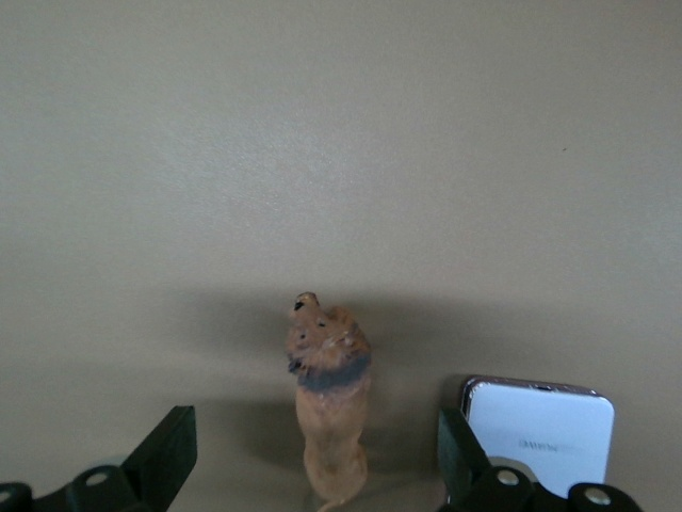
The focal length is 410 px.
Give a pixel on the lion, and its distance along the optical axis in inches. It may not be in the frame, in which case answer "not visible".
(326, 411), 6.7 in
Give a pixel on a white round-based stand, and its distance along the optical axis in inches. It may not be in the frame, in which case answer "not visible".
not visible
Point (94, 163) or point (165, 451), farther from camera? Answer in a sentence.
Point (94, 163), it's more distant.
